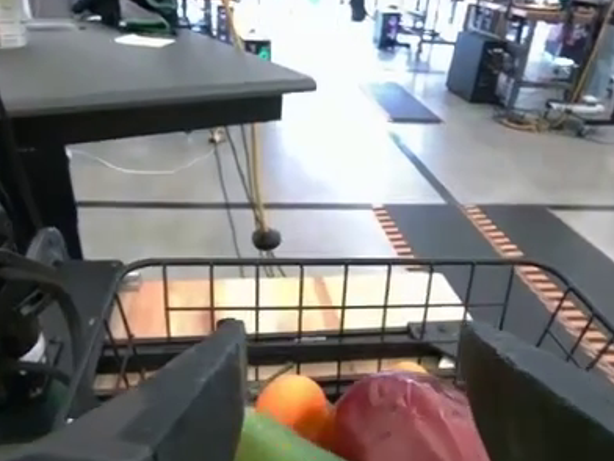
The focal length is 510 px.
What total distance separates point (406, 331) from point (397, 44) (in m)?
5.143

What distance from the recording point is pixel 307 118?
382.6 cm

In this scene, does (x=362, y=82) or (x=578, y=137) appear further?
(x=362, y=82)

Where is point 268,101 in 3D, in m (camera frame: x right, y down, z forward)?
(-0.053, -0.178, 0.713)

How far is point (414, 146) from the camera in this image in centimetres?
347.3

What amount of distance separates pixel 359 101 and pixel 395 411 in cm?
432.3

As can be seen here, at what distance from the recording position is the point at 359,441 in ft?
0.734

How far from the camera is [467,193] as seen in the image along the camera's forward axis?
2.852 metres

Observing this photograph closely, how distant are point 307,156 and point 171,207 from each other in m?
1.025

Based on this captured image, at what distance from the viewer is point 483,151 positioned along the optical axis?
3.483 metres

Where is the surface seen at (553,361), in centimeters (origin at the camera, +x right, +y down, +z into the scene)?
(4.1, 2.2, 8.2)

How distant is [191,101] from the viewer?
0.651m

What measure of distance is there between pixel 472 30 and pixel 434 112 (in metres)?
0.850

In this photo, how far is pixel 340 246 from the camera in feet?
7.354

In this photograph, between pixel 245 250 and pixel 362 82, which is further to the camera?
pixel 362 82

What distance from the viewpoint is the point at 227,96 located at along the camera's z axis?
67.4 cm

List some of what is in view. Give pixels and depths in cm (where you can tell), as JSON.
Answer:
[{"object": "red fruit", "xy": [420, 438], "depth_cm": 21.6}, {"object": "orange", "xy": [292, 399], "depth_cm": 26.3}, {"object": "basket", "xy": [334, 304]}]

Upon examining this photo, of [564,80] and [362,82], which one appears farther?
[362,82]
